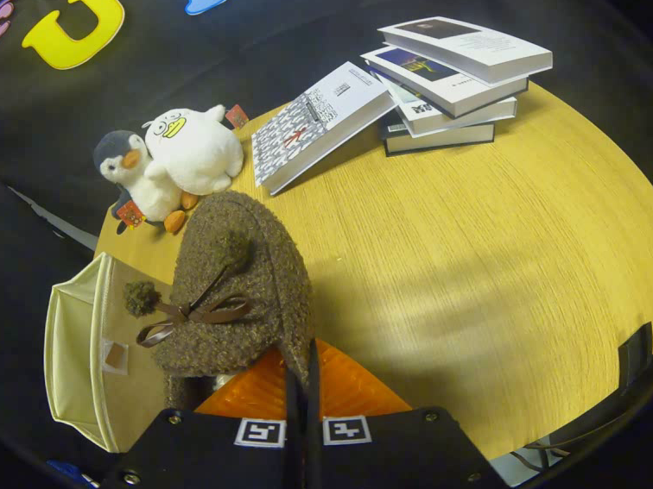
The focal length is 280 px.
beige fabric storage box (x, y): (74, 345)
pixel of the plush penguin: (130, 172)
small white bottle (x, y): not in this picture
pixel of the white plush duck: (195, 146)
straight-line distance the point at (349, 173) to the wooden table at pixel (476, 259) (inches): 9.0
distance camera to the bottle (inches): not in this picture
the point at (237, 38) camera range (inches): 19.3
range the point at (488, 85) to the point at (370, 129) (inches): 8.6
